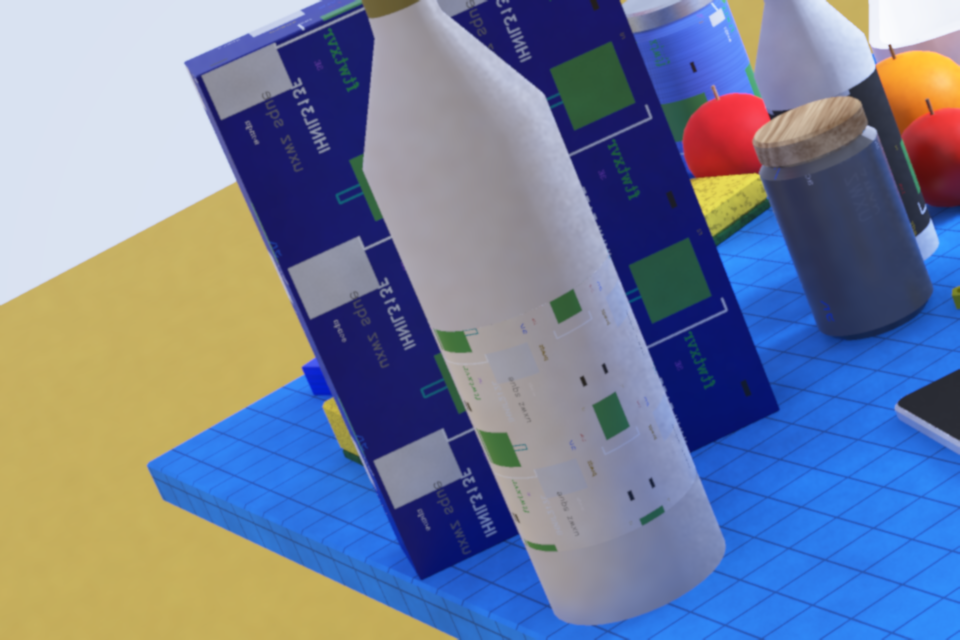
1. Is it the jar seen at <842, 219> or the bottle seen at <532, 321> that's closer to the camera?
I'd say the bottle.
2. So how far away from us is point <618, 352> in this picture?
1.15 meters or so.
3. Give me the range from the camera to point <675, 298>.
1.30 meters.
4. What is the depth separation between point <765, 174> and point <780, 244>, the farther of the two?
0.21 meters behind.
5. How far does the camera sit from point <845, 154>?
1.34 meters from the camera.
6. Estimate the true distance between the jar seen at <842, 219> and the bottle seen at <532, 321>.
About 0.28 meters apart.
